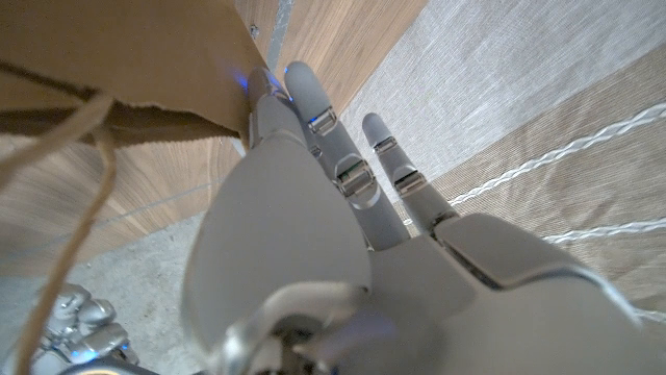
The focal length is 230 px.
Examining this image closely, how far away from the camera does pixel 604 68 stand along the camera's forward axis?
25.8cm

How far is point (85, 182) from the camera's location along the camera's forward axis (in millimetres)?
334

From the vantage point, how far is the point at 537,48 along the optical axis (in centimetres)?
29.6

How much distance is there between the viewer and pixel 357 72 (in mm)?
464

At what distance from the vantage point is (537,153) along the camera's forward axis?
332 millimetres

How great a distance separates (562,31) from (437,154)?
21.8cm

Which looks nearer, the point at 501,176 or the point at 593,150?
the point at 593,150

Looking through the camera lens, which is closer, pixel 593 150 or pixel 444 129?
pixel 593 150

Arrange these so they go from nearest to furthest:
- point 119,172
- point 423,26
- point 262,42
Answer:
1. point 262,42
2. point 119,172
3. point 423,26

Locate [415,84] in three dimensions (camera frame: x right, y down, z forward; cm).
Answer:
(16.6, -18.9, 44.0)

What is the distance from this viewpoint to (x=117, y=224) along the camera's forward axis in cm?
51.1

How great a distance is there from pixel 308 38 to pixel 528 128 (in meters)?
0.331

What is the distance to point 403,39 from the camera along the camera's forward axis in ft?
1.405

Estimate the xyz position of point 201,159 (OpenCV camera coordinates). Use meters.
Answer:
(-0.248, -0.060, 0.452)

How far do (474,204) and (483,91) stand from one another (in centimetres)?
18.3

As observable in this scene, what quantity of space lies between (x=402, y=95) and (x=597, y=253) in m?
0.370

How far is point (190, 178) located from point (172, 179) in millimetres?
42

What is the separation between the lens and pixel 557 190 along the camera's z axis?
0.328m

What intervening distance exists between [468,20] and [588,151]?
227 millimetres

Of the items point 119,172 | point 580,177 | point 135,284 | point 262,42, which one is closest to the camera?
point 262,42

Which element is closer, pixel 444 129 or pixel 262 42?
pixel 262 42

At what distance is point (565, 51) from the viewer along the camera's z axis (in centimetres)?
27.7

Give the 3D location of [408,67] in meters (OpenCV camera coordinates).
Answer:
(0.152, -0.220, 0.439)
